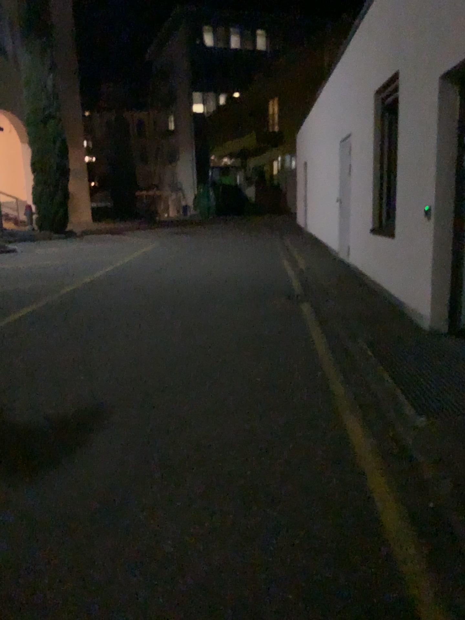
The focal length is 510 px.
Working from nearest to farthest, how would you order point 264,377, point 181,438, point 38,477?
point 38,477, point 181,438, point 264,377

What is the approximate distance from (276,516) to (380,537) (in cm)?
43

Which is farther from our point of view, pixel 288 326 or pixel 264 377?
pixel 288 326

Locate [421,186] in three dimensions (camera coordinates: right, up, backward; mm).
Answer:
(1662, 1021, -4445)

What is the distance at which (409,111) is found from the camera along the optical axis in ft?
15.2

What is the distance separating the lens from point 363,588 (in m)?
1.79

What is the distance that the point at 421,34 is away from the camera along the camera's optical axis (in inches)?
171

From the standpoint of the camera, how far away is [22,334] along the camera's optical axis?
4.84 meters

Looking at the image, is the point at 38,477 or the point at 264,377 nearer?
the point at 38,477

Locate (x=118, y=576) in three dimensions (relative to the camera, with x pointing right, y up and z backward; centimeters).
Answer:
(-41, -99, -184)

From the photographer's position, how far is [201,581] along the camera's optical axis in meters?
1.81

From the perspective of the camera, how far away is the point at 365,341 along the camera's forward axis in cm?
440

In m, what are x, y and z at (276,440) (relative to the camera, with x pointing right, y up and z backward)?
(0.25, -0.77, -2.84)

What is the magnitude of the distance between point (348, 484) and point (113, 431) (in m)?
1.37

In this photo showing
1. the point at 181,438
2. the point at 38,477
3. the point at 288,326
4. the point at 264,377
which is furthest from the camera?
the point at 288,326

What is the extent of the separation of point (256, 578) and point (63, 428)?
1.62 metres

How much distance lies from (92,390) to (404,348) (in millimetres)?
2467

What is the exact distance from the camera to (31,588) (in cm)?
178

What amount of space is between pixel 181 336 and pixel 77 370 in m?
1.10

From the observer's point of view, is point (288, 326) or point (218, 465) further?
point (288, 326)

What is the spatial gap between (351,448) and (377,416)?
0.49m

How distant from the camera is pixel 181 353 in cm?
428

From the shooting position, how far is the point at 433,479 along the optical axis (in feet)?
7.84
